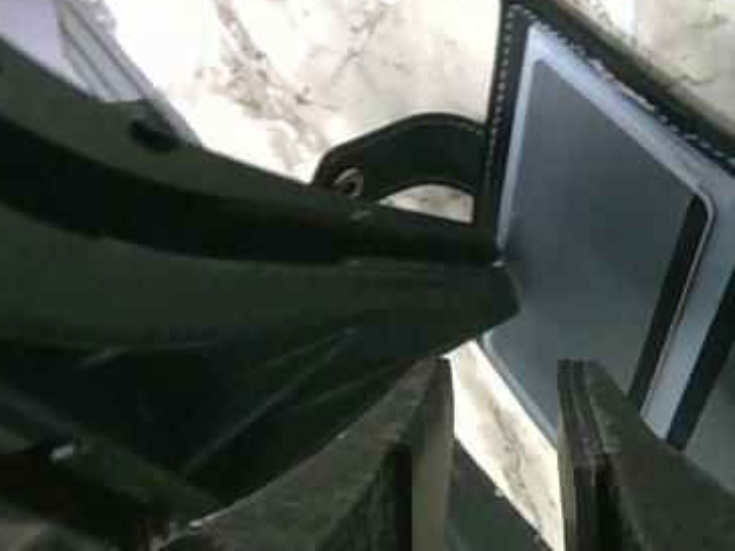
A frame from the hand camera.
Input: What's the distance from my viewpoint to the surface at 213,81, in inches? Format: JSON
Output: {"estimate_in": 15.7}
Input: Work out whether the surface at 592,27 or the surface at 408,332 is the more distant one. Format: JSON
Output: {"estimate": "surface at 408,332"}
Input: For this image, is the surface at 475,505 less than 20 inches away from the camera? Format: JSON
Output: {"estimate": true}
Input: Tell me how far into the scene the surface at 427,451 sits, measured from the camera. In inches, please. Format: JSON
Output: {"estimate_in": 4.3}
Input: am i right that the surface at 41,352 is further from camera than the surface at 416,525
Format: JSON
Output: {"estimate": true}
